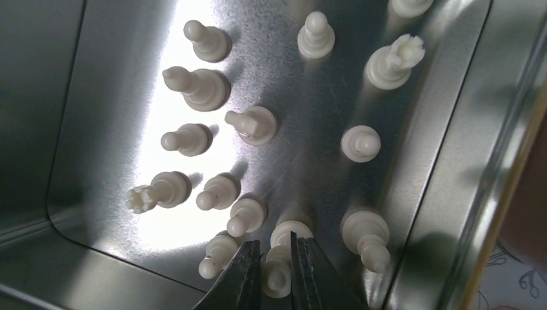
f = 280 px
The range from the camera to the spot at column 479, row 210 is 0.076m.
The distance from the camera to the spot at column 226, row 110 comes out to 0.130m.
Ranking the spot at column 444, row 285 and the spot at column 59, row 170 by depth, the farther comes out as the spot at column 59, row 170.
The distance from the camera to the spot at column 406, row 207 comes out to 0.122m.
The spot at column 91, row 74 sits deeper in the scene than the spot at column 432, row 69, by 0.022m.
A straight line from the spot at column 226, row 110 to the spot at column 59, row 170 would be 0.097m long.
